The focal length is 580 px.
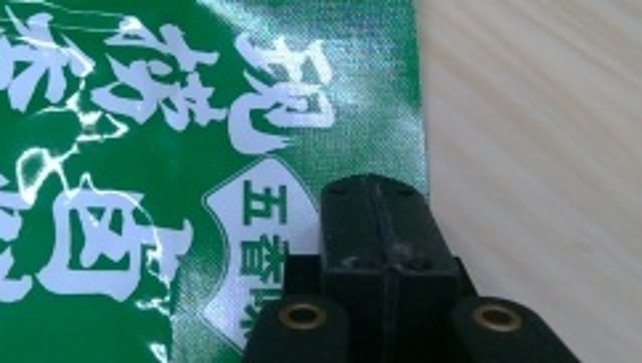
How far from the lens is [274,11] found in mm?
114

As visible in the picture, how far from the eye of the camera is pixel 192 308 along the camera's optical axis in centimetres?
9.0

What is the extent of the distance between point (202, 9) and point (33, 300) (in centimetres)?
6.1

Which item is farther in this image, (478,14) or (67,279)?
(478,14)

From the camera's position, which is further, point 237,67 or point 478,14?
point 478,14

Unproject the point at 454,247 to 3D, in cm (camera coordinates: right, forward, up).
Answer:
(2.7, 11.8, -1.3)

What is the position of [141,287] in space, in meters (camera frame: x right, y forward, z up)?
(-0.028, 0.089, -0.017)

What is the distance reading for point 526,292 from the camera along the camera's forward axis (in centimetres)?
11.6

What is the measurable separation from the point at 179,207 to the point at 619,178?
0.10 m

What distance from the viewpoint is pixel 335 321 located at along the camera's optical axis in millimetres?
70

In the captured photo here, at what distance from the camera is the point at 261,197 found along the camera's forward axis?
3.82 inches

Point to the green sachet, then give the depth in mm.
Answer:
(75,128), 96 mm

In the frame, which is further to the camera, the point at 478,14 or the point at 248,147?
the point at 478,14

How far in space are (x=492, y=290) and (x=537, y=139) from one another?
3.7 cm

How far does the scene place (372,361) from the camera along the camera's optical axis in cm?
7.8

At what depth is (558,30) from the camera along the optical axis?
143mm

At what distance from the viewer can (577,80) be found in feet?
0.45
